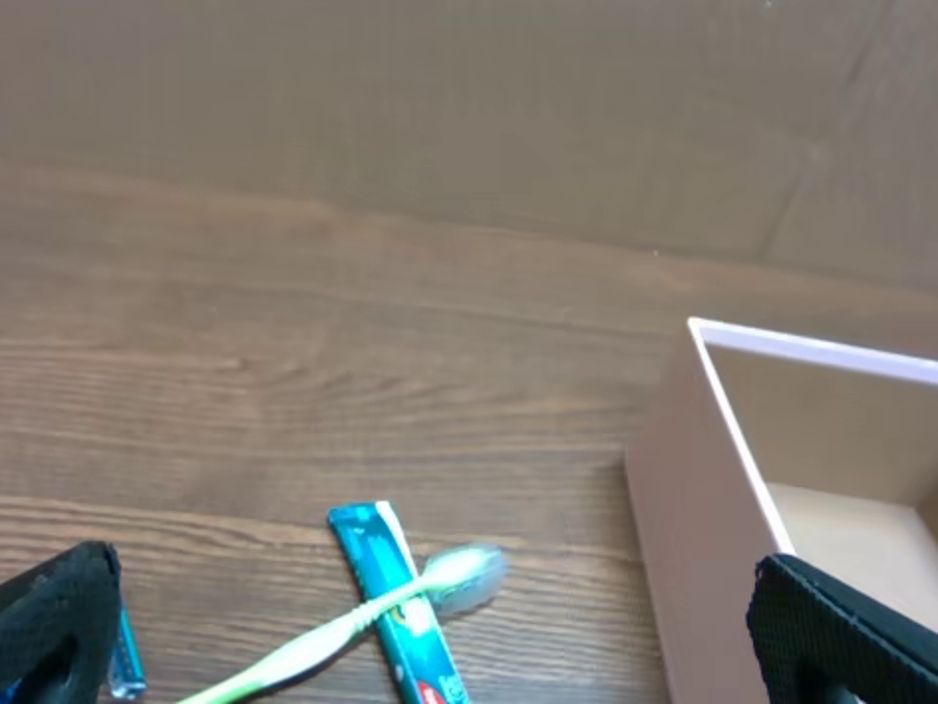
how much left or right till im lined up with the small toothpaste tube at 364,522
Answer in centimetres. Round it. 4 to the left
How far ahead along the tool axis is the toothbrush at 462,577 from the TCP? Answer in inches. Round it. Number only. 5
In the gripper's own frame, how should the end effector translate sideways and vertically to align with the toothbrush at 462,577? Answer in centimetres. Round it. 1 to the right, 14 down
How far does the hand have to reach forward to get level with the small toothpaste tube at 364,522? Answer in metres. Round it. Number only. 0.17
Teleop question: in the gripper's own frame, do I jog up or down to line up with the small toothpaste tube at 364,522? down
